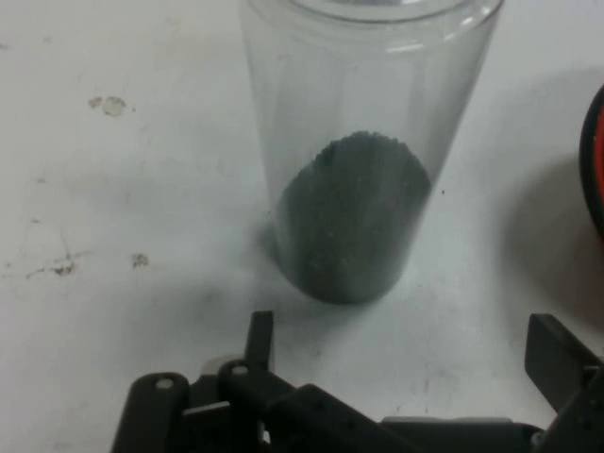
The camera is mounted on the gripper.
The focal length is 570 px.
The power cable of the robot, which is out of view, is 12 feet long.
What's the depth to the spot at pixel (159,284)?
264 millimeters or so.
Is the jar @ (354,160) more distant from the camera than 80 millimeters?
yes
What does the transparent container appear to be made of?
It appears to be made of clear plastic or glass.
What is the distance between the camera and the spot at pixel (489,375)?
Its depth is about 243 millimeters.
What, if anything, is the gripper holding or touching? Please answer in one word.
Nothing
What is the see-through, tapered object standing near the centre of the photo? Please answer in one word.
Cup
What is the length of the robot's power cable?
12 feet
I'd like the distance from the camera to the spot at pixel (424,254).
It's 268 millimeters away.
